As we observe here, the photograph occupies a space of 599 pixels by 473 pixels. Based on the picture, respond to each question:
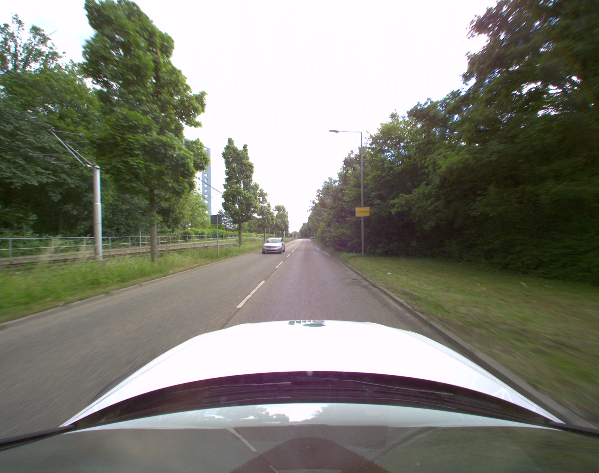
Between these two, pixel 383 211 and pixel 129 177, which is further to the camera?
pixel 383 211

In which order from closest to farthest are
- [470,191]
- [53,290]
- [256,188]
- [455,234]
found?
[53,290]
[470,191]
[455,234]
[256,188]

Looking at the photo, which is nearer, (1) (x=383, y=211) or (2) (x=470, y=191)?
(2) (x=470, y=191)

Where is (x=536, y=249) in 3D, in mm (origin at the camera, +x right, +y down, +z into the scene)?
(7655, 461, 7367)

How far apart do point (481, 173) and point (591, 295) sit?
5719 mm

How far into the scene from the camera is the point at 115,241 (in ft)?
80.8

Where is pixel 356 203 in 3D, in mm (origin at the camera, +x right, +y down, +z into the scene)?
(4114, -2436, 17519)

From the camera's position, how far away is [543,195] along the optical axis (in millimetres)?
5742

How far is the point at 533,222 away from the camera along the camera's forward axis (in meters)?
8.77

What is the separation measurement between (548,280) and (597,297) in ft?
7.78

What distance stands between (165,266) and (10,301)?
5143mm

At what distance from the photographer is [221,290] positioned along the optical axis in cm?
651

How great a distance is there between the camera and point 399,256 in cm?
1400

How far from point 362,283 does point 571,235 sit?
6.14m

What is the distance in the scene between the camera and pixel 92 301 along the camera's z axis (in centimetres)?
526

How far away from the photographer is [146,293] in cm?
609

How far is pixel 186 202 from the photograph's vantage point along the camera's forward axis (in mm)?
34994

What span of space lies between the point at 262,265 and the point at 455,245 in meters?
9.95

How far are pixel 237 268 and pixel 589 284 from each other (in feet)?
39.1

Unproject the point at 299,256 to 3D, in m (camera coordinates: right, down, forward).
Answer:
(-0.30, 1.62, 17.52)

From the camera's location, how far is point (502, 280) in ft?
21.3

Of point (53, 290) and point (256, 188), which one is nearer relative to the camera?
point (53, 290)

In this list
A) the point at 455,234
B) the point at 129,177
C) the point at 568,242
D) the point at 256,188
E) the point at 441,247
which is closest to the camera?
the point at 568,242
